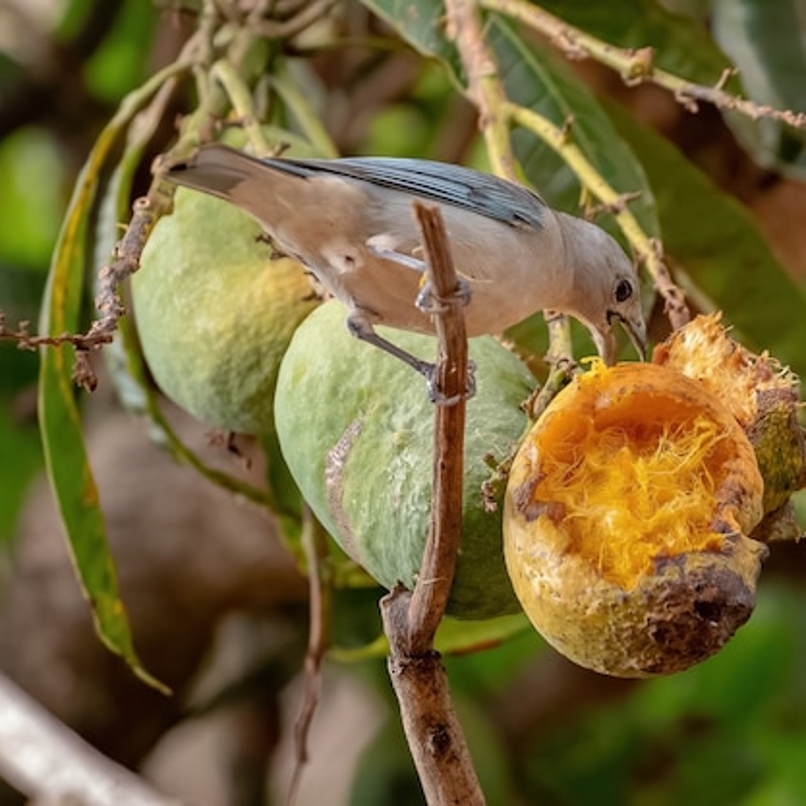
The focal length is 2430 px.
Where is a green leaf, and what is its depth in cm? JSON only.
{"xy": [70, 416], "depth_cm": 70.9}
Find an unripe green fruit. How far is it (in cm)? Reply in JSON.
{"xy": [395, 451], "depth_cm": 60.1}
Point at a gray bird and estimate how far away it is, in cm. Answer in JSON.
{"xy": [389, 242], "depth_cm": 62.4}
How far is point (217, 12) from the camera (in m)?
0.742
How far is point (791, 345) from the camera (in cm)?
79.0
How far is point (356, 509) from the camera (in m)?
0.605
